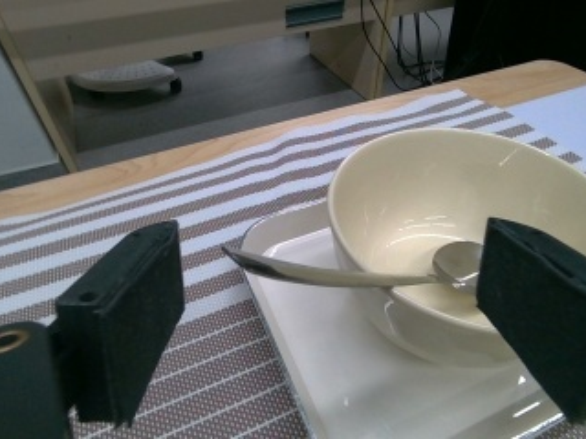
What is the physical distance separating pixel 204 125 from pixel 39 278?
136.4 centimetres

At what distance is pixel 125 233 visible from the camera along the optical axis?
25.3 centimetres

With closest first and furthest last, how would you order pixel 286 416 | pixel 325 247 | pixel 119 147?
pixel 286 416, pixel 325 247, pixel 119 147

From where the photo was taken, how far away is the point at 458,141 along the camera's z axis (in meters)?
0.207

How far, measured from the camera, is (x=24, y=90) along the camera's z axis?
3.615 ft

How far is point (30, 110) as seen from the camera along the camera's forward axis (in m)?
1.122

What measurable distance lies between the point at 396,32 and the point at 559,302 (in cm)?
174.5

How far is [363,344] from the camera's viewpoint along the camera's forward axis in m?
0.193

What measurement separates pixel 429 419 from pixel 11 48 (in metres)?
1.281

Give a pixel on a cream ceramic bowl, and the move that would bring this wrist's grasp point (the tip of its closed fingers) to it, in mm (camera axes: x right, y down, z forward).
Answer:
(495, 200), offset (99, -18, 97)

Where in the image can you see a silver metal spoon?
(359, 273)

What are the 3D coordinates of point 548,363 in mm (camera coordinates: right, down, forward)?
(49, 28, 76)

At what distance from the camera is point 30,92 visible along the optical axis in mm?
1108

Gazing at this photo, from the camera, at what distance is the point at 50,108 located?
1222mm

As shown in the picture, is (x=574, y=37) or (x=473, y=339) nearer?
(x=473, y=339)

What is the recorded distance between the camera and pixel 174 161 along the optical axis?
34.1 cm

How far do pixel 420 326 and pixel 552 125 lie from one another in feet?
0.947

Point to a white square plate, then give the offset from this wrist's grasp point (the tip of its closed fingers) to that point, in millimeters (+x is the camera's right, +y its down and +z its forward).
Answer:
(332, 364), offset (10, 61, 72)

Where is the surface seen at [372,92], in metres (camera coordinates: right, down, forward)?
(0.323, -0.516, 1.608)

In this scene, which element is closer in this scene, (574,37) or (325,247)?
(325,247)
